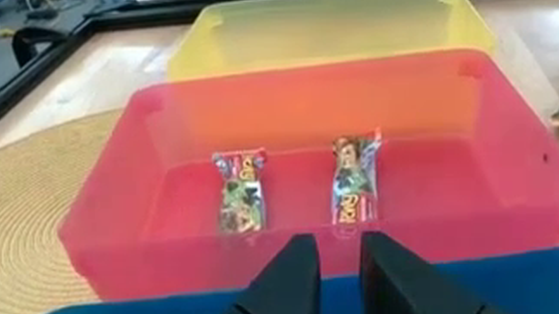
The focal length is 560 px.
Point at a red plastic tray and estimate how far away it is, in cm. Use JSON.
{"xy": [482, 188], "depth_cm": 37.2}
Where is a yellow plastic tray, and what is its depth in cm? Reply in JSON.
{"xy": [314, 28], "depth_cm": 57.5}
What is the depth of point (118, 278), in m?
0.28
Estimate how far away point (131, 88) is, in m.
0.61
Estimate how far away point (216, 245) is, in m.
0.27
